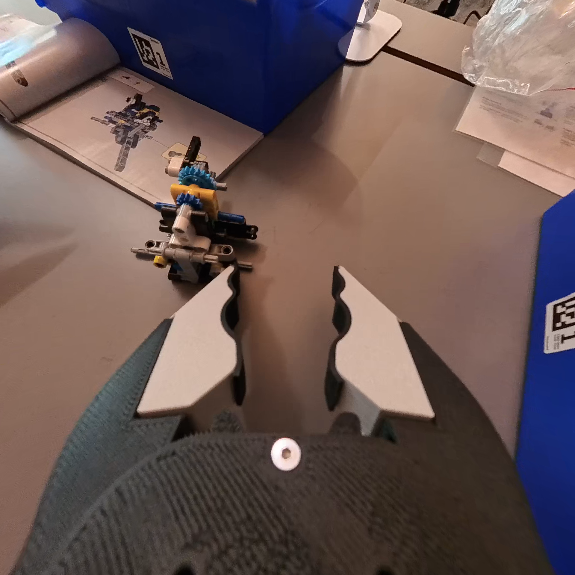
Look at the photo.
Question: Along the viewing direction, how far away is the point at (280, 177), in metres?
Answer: 0.224

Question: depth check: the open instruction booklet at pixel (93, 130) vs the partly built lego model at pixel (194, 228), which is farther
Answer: open instruction booklet

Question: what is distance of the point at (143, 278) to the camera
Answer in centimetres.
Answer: 17.3

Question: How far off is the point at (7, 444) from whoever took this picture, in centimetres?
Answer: 12.8

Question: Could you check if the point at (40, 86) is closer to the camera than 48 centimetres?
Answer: Yes

